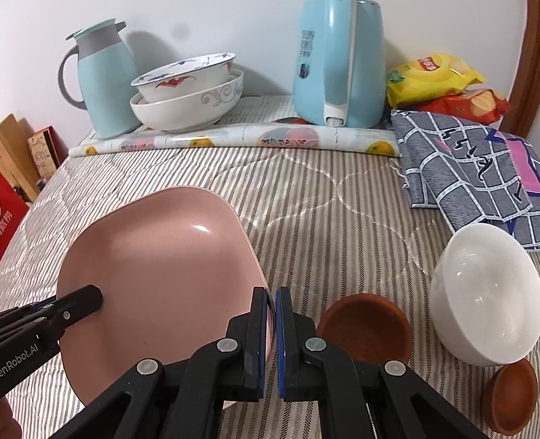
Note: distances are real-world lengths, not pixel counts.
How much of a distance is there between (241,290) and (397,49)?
483mm

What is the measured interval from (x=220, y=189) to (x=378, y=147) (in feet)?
0.679

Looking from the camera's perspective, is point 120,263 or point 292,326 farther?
point 120,263

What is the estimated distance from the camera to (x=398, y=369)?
0.060 metres

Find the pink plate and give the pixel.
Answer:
[158,274]

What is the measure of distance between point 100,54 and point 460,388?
65.4 cm

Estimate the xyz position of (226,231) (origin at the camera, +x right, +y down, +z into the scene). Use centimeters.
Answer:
(-2.8, 0.8, 16.3)

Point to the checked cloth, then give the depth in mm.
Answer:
[482,179], 230 mm

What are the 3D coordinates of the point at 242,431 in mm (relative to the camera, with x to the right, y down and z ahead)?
(-20, 154, 138)

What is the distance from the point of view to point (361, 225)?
0.248 metres

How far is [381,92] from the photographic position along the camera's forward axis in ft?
1.027

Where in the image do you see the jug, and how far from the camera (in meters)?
(104,79), 0.339 meters

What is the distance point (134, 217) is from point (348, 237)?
0.624 feet

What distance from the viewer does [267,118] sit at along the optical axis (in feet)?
1.305

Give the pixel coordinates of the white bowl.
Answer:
(487, 295)

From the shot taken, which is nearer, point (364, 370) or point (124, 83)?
point (364, 370)

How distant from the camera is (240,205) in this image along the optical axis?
279 mm

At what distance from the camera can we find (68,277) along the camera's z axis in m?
0.137

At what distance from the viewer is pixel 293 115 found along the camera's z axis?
401 mm

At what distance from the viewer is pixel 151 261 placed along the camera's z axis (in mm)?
166

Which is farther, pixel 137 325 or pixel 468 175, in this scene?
pixel 468 175

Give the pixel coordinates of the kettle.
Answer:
[337,58]

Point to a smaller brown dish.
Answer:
[513, 398]
